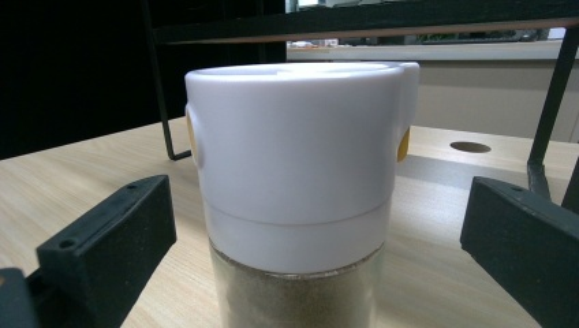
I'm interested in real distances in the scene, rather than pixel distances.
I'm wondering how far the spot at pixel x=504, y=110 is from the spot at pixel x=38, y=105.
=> 189.3 cm.
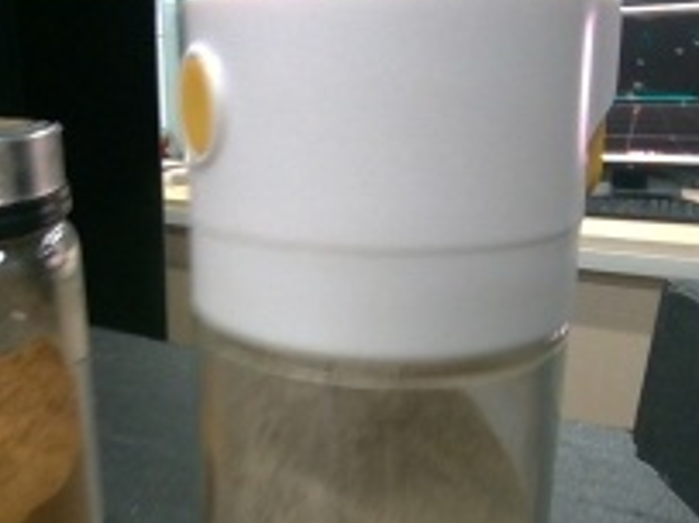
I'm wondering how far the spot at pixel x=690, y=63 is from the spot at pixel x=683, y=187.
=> 27.0 cm.
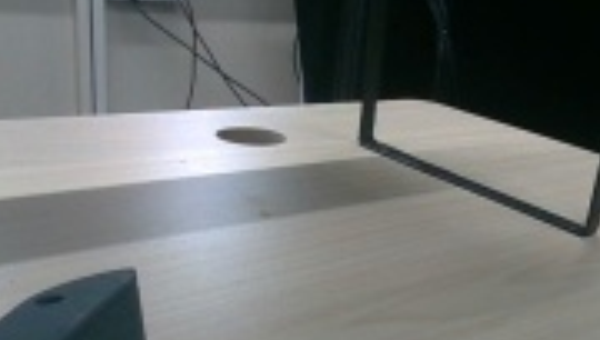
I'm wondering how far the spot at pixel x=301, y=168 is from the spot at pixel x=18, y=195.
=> 16.3 cm.
